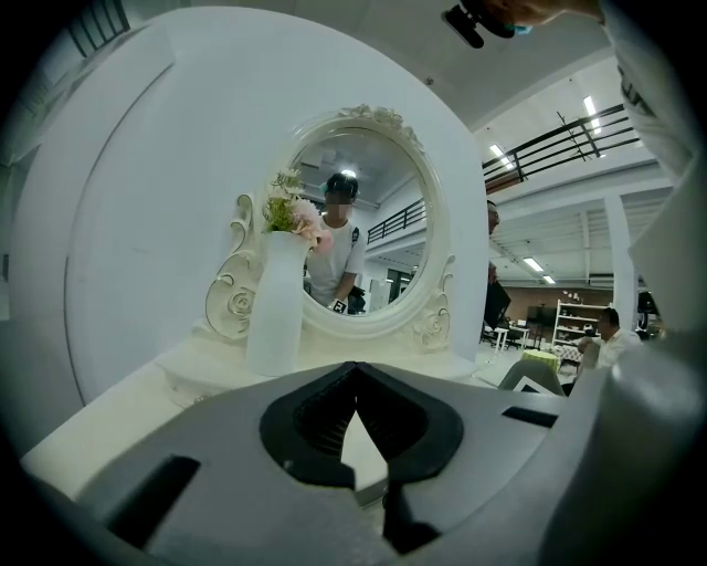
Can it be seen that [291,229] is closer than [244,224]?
Yes

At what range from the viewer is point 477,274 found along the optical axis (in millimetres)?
582

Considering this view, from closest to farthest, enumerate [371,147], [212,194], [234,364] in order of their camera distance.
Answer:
1. [234,364]
2. [212,194]
3. [371,147]

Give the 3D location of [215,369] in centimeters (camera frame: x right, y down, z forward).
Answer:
(-21.8, 14.2, 20.2)

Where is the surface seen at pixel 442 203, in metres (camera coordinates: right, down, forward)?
(0.287, -0.247, 0.471)

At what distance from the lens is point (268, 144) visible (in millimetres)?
308

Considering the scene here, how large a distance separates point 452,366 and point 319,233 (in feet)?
1.547

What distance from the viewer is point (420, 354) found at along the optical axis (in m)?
0.452

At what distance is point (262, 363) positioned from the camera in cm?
23.4

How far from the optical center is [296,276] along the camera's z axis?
0.277m

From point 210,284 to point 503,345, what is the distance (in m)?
6.600

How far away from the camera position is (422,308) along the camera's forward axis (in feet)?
1.471

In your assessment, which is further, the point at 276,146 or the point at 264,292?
the point at 276,146

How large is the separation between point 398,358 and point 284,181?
18.36 inches

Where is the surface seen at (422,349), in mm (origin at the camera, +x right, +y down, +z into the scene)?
(206, 206, 454)

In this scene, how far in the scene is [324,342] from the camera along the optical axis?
0.362m

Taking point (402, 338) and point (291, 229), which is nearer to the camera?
point (291, 229)

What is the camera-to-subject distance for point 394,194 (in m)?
0.468

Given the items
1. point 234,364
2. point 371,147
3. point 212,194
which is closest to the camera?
point 234,364

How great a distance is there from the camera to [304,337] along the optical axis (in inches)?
13.65

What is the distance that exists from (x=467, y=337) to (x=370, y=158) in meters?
0.722

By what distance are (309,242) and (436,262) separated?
1.230ft

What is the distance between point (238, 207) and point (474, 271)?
0.778 metres
